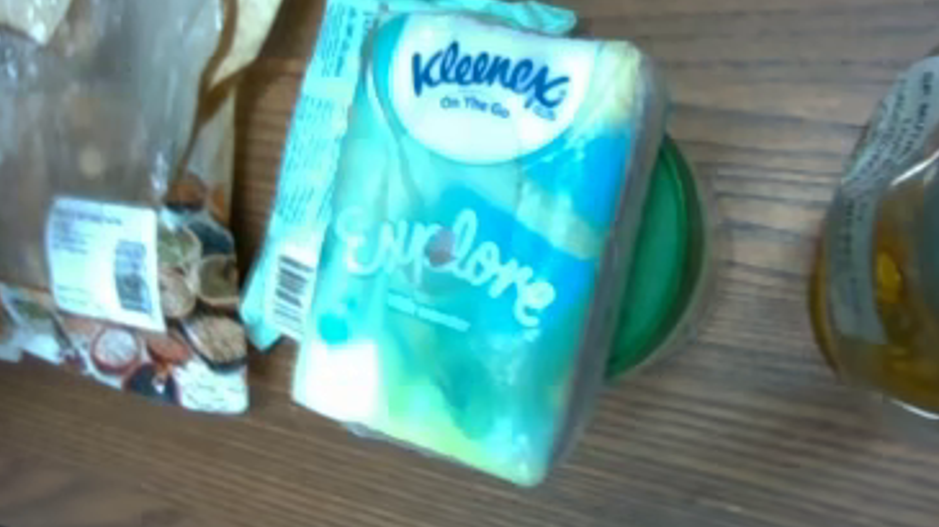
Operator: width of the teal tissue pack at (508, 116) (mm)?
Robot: 54 mm wide.
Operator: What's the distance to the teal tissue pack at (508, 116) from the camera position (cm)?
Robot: I'd estimate 13.9 cm.
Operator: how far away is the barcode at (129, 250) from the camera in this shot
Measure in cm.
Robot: It's 26.3 cm away.
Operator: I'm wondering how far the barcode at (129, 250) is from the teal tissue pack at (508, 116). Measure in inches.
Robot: 6.6 in or so.
